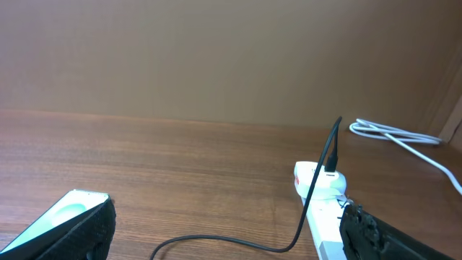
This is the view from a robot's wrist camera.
9cm forward along the gripper axis — would that still leave it short of the phone at (79, 201)? -> Yes.
